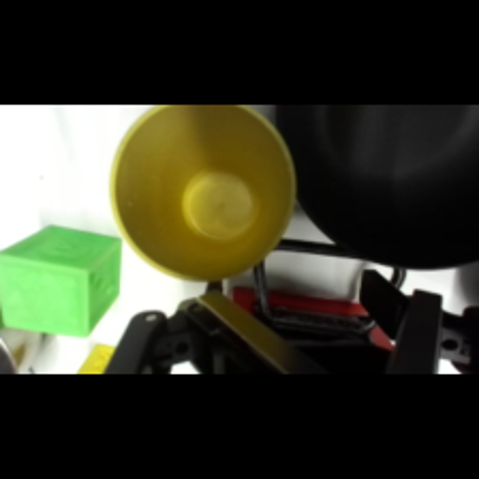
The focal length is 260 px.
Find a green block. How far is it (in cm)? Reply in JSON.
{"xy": [63, 281], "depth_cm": 16.7}
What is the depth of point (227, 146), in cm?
15.3
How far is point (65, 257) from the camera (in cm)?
17.1
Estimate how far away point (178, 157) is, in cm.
15.5
